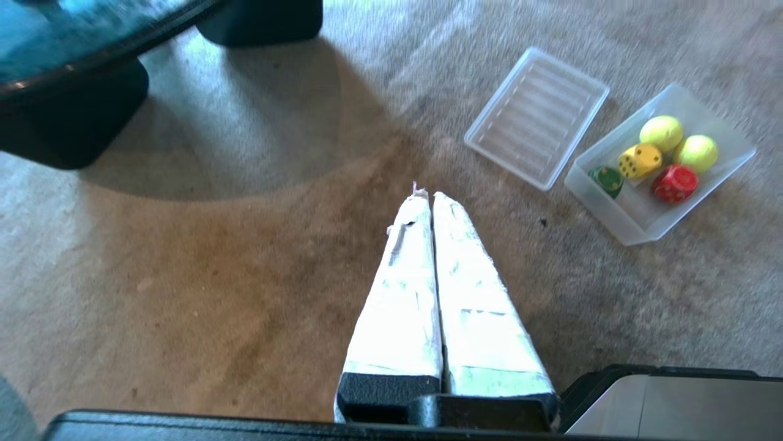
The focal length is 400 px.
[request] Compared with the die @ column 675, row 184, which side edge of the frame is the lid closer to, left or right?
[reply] Left.
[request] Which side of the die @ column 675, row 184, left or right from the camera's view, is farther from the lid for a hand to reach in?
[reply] Right.
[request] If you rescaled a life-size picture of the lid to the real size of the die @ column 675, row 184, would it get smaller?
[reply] Yes.
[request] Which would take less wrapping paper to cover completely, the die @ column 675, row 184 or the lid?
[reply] The die.
